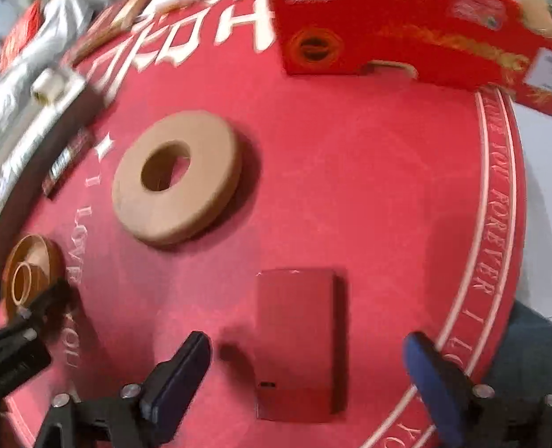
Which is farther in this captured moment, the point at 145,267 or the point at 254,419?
the point at 145,267

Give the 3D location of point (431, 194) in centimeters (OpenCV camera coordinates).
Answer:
(8.1, -1.8, 12.7)

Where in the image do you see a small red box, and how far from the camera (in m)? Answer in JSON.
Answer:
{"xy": [297, 345], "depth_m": 0.104}

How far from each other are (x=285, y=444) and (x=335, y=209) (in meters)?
0.118

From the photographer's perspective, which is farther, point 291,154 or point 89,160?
point 89,160

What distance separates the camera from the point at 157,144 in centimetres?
15.0

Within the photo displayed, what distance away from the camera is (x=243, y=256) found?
0.132 m

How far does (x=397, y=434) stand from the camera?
3.49 inches

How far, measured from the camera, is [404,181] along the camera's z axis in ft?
0.435

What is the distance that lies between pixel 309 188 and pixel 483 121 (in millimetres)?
136

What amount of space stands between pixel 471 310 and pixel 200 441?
0.500ft

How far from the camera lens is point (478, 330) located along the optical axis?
0.323 feet

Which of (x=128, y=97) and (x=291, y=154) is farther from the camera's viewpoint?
(x=128, y=97)

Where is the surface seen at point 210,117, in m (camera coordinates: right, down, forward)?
(-0.039, -0.063, 0.149)

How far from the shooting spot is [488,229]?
0.115 meters

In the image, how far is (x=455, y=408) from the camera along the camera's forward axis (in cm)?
5.2

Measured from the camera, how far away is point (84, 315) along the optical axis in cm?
13.7
